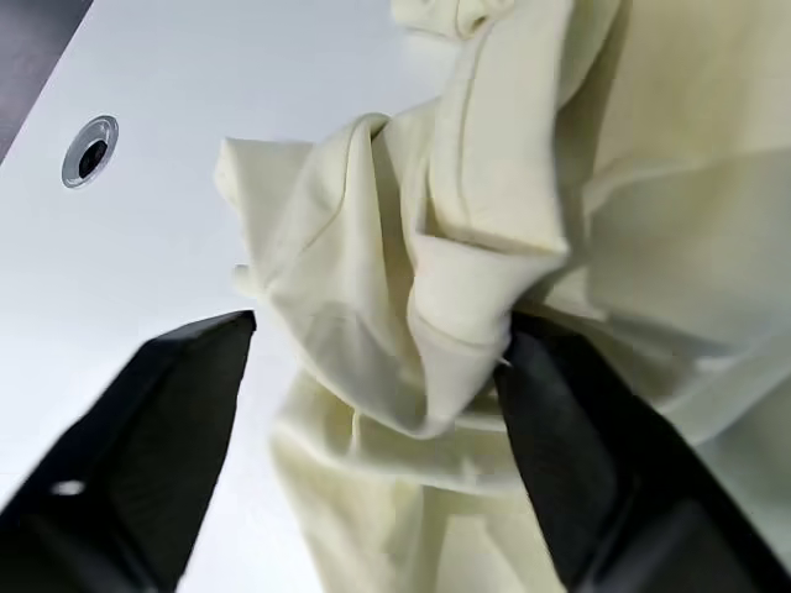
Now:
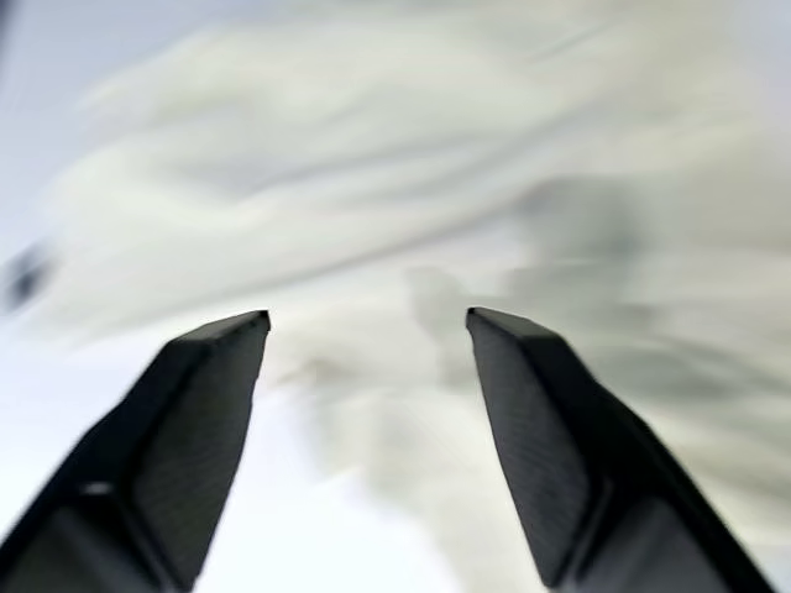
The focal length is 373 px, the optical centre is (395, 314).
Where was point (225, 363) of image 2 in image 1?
on the gripper
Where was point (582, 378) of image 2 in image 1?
on the gripper
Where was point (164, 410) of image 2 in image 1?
on the gripper
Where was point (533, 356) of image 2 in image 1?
on the gripper
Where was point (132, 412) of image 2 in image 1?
on the gripper
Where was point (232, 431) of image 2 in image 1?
on the gripper
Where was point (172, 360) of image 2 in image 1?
on the gripper
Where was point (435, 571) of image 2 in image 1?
out of view
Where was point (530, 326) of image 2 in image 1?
on the gripper
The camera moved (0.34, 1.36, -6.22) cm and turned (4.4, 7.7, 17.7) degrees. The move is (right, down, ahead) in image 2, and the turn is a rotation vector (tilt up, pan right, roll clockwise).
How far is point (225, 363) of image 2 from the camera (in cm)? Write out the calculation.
Same point in image 1: it moves with the camera, so can't triangulate
Depth ≈ 7.7 cm
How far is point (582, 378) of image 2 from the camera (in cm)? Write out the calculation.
Same point in image 1: it moves with the camera, so can't triangulate
Depth ≈ 6.3 cm
